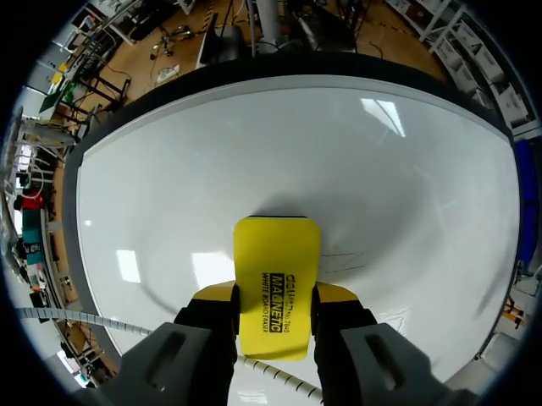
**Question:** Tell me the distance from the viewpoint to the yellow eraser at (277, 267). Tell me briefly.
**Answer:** The yellow eraser at (277, 267) is at a depth of 9.1cm.

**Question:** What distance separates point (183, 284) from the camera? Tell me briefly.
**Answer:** Point (183, 284) is at a depth of 13.5cm.

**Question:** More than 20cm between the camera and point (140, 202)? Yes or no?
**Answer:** no

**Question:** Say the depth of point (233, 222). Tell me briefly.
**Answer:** The picture puts point (233, 222) at a depth of 13.1cm.

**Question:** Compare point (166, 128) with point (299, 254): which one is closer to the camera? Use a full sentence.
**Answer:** Of point (299, 254) and point (166, 128), the one nearer the lens is point (299, 254).

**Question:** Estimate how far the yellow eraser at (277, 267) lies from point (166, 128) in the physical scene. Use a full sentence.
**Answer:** The distance from point (166, 128) to the yellow eraser at (277, 267) is 16.0cm.

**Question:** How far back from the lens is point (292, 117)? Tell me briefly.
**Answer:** Looking through the camera, point (292, 117) is about 12.8cm away.

